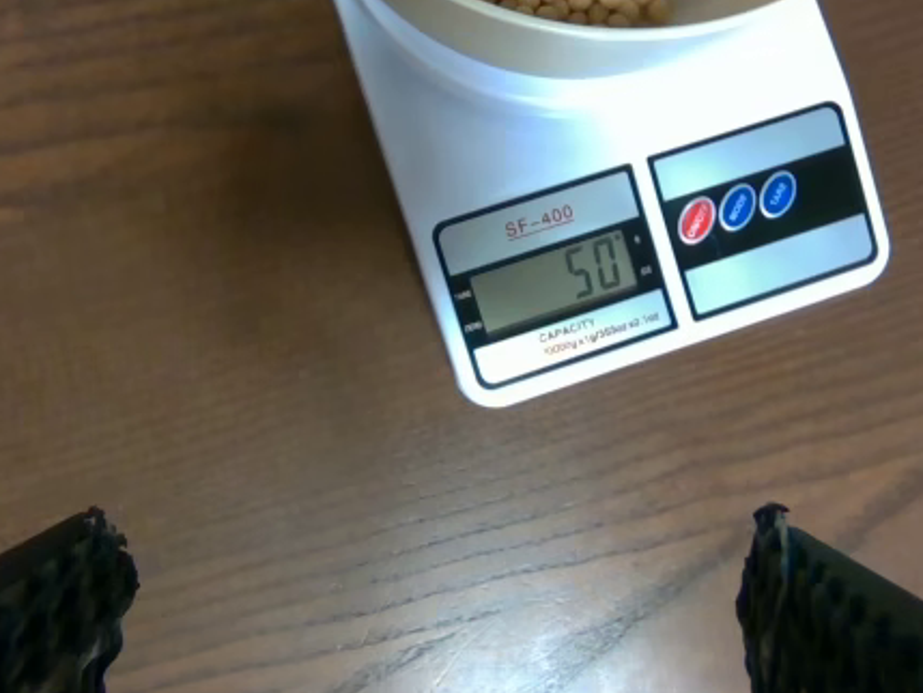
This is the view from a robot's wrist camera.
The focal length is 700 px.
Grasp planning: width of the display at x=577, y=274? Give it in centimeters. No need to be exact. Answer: 2 centimeters
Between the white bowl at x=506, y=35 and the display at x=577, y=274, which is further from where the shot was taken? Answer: The display
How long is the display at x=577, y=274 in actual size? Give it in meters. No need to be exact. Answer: 0.05 meters
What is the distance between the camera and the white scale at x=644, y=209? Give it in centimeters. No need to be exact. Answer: 22 centimeters
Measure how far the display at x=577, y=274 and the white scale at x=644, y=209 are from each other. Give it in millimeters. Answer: 30 millimeters
